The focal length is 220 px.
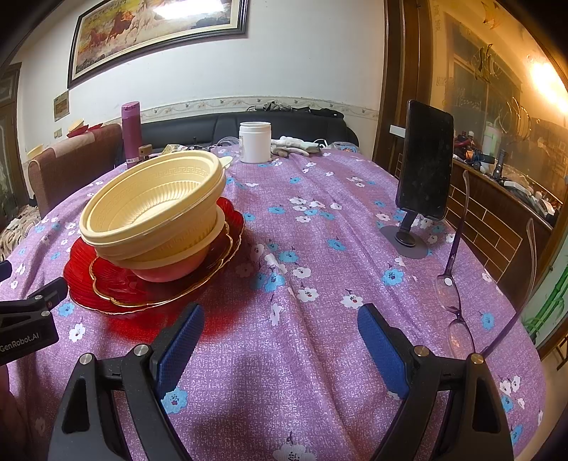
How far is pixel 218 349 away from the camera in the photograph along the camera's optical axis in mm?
149

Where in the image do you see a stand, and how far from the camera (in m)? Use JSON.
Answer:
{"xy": [406, 238], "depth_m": 0.285}

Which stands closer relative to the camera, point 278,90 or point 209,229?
point 209,229

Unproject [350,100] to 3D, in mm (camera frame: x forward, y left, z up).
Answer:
(1493, -600, 1237)

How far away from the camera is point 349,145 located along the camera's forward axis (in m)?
1.22

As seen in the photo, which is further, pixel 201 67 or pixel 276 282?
pixel 201 67

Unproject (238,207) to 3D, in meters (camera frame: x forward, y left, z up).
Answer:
(0.326, 0.065, 0.057)

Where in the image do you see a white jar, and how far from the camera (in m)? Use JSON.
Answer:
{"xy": [255, 141], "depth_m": 0.507}

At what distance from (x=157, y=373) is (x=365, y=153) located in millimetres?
2058

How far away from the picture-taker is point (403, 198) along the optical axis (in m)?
0.24

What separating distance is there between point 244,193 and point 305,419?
13.04 inches

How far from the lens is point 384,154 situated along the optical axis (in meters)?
1.51

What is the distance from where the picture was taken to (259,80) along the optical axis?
4.499 ft

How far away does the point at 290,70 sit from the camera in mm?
1335

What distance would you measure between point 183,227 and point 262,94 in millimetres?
1772

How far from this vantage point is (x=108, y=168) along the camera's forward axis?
4.262 feet

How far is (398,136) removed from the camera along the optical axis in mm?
1129

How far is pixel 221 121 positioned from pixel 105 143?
99.8 cm

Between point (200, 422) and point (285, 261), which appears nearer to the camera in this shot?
point (200, 422)
